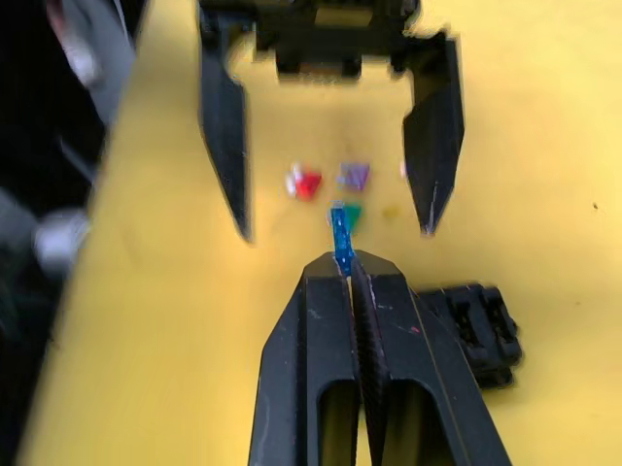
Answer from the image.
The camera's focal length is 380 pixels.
The purple fuse at (x=355, y=174) is roughly 1.7 centimetres across.
Comparing the purple fuse at (x=355, y=174) and the translucent blue fuse at (x=344, y=252), the smaller distance from the camera belongs to the translucent blue fuse.
